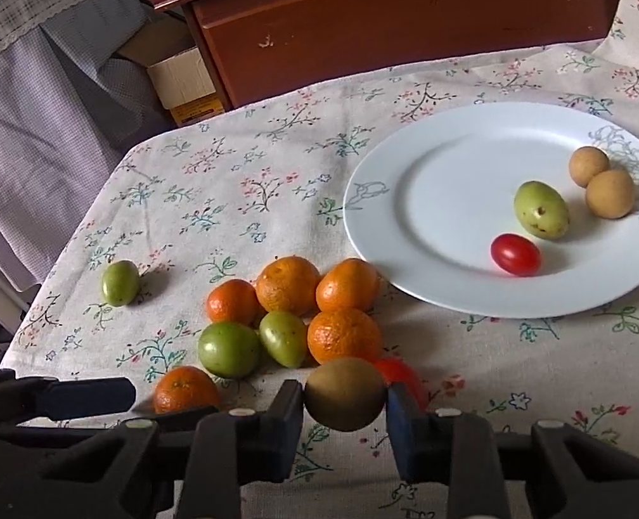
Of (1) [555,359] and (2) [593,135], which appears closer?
(1) [555,359]

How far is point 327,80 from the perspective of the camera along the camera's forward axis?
0.453 meters

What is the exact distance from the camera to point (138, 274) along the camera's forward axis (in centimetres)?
31.3

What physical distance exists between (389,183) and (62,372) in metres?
0.253

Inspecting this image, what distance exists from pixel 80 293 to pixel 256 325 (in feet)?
0.586

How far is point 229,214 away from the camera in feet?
1.162

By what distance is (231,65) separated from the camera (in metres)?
0.453

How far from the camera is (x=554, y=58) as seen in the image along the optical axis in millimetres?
376

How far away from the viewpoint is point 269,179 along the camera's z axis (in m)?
0.372

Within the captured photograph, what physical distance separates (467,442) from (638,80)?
407 millimetres

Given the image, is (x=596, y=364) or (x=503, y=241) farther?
(x=503, y=241)

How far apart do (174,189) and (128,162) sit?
0.112 metres

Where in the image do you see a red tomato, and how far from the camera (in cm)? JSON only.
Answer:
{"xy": [515, 255], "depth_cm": 21.5}

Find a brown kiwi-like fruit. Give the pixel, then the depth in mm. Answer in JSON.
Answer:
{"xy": [345, 394], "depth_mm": 132}

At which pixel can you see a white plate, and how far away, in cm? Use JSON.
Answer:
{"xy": [431, 210], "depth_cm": 28.0}

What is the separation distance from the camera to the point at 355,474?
179 mm

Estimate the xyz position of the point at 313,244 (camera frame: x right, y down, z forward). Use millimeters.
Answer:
(-4, -9, 293)

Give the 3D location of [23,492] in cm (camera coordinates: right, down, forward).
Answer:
(-4.7, 3.5, 5.7)

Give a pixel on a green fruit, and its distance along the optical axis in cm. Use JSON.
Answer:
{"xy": [540, 210], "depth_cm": 22.2}

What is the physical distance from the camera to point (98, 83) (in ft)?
1.825
